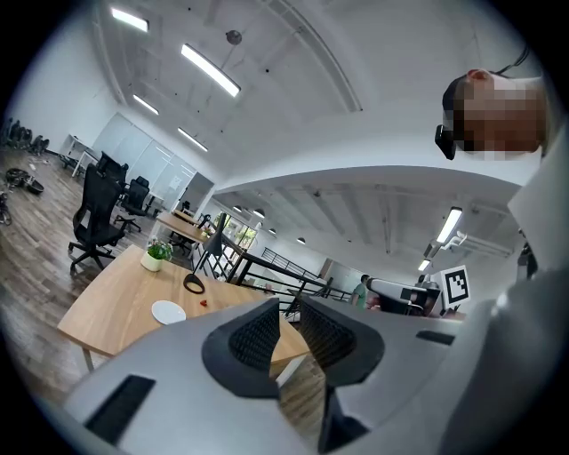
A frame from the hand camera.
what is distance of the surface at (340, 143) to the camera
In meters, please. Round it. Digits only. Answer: 1.39
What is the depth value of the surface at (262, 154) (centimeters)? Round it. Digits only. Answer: 329
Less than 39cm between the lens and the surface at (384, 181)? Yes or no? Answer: No
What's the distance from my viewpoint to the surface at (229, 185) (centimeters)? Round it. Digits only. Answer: 389
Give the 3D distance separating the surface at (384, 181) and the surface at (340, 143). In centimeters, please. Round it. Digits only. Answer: 77
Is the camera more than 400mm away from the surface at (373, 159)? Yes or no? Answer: Yes
